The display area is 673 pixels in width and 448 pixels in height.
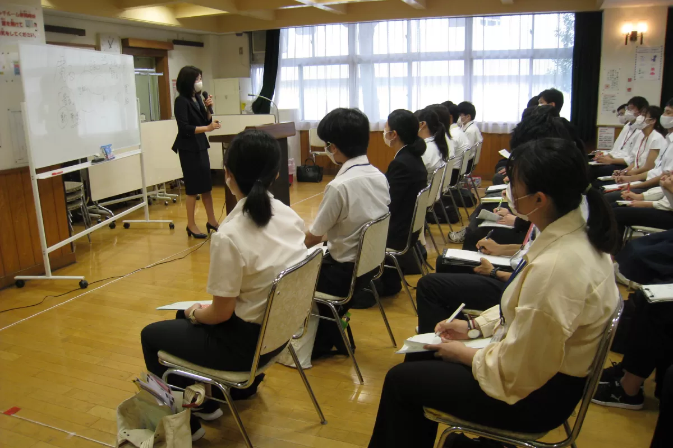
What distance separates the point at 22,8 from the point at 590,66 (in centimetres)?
654

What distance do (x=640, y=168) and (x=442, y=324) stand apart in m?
4.03

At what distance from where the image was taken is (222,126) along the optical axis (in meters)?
7.77

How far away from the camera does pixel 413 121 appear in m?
3.24

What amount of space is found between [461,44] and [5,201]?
6243mm

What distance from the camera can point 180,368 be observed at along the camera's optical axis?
6.15ft

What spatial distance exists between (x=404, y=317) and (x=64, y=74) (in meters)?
3.03

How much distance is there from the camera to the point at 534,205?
1490 mm

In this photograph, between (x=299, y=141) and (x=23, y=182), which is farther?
(x=299, y=141)

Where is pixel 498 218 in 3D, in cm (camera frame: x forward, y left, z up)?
(312, -95, 3)

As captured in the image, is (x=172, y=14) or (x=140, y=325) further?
(x=172, y=14)

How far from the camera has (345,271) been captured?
2.47 m

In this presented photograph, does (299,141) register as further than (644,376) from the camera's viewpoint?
Yes

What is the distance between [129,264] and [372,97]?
509 cm

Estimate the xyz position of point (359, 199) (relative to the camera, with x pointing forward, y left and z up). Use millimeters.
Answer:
(2486, -106, 114)

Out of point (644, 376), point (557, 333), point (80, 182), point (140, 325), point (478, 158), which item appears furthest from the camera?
point (478, 158)

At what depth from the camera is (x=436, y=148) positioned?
4320 millimetres

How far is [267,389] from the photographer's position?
2.49 m

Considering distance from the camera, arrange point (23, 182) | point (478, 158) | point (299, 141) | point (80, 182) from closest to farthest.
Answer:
point (23, 182), point (80, 182), point (478, 158), point (299, 141)

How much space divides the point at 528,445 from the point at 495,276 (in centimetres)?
96

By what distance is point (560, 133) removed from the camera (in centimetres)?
312

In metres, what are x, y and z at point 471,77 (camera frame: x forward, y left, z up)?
(7.76, -1.96, 2.13)

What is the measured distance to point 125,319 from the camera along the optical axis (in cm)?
328
